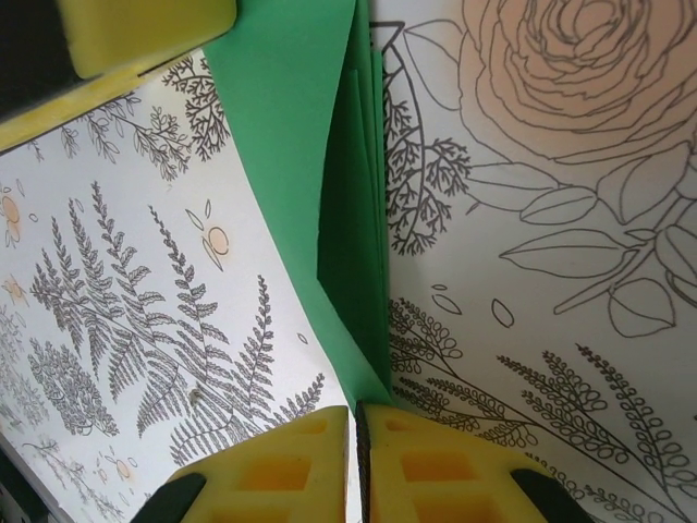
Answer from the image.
What is the depth value of pixel column 261, row 81? Use m.
Answer: 0.085
Is it the case that pixel column 486, row 31 is closer to the camera than pixel column 321, row 242? Yes or no?
Answer: Yes.
Taking 0.1 m as the threshold, is pixel column 569, row 287 beyond it from the camera? Yes or no?
Answer: No.
Range to pixel column 670, row 438? Use m.
Answer: 0.067
Tell me how far into the scene pixel column 492, row 357 sits, measured from the camera. Use m.
Answer: 0.079
Please report the distance between the lens and pixel column 535, row 206. Use m.
Answer: 0.068
